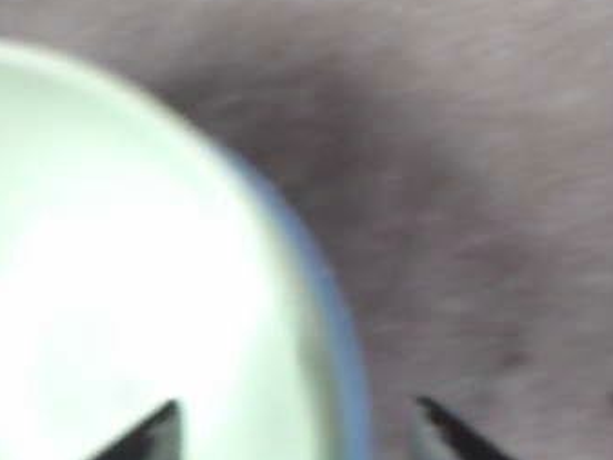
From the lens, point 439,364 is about 19.2 cm away.
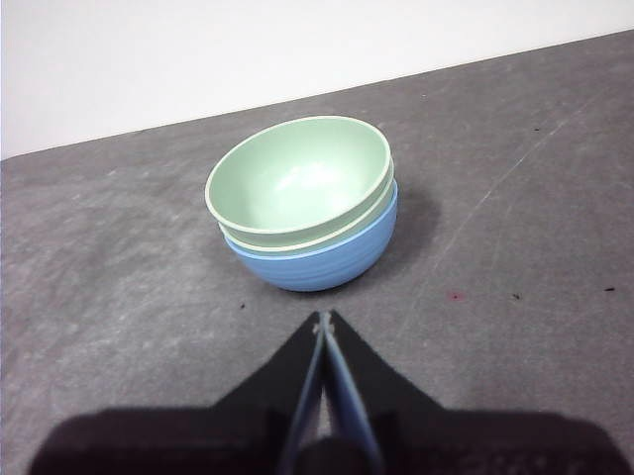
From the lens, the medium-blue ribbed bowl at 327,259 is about 28.9 cm away.
